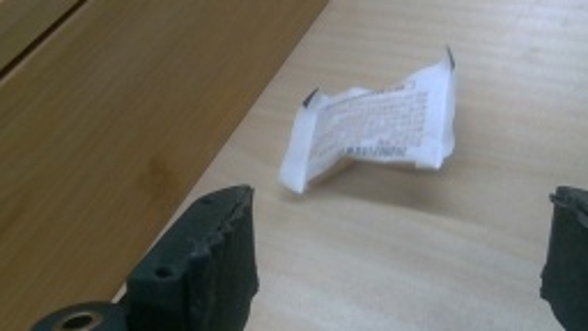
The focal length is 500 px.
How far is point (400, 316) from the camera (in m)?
0.145
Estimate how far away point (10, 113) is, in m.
0.122
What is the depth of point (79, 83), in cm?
13.6
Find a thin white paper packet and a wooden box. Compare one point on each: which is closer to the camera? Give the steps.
Thin white paper packet: at (387, 125), depth ≈ 16.3 cm
Wooden box: at (70, 77), depth ≈ 13.2 cm
Depths: 13.2 < 16.3
Answer: wooden box
